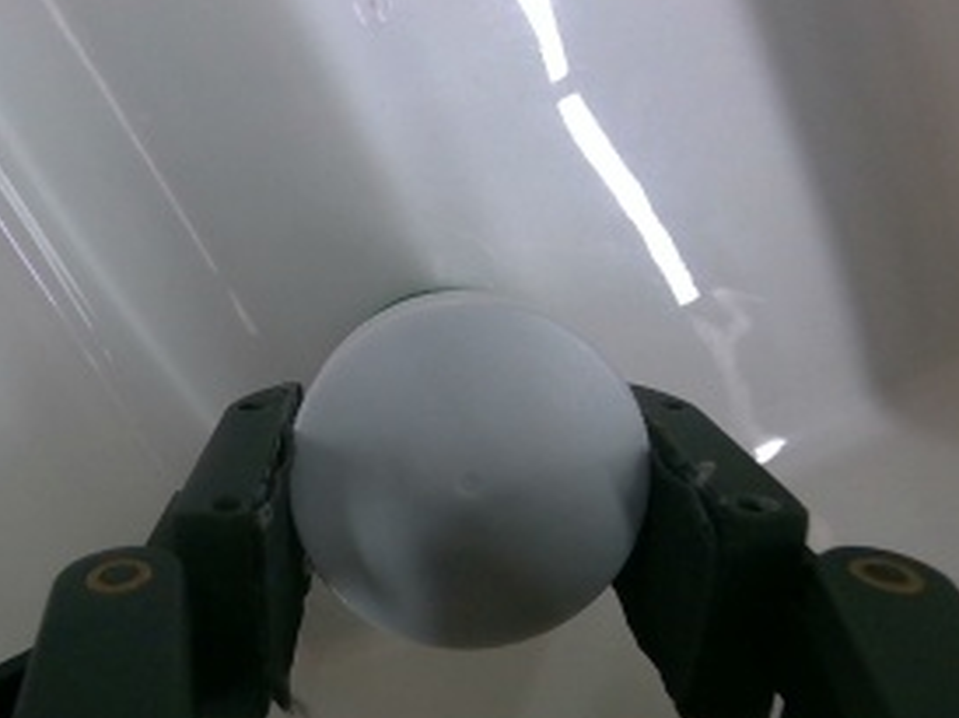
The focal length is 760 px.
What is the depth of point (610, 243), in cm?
13.3
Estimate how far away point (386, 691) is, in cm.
14.7
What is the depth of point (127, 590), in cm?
6.7
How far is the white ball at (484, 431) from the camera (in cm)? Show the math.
Physical size ≈ 3.8 cm
Opposite edges: (401, 631), (533, 314)
Size in the image = sqrt((533 - 401)^2 + (631 - 314)^2) = 343 px
Distance = focal length * physical size / size in the image = 760 * 3.8 / 343 = 8.4 cm
